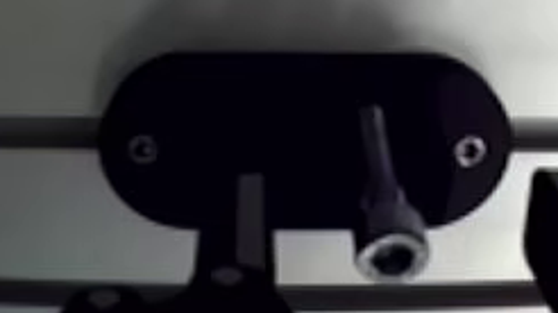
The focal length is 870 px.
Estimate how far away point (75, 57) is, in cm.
21.8
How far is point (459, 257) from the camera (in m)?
0.238
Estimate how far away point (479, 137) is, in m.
0.213
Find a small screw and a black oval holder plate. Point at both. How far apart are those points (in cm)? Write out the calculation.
Small screw: at (470, 148), depth ≈ 21.5 cm
Black oval holder plate: at (216, 116), depth ≈ 21.3 cm
Difference in the image plane ≈ 6.4 cm
Depth difference = 21.5 - 21.3 = 0.2 cm
Straight-line distance = √(difference in the image plane² + depth difference²) = √(6.4² + 0.2²) = 6.4 cm
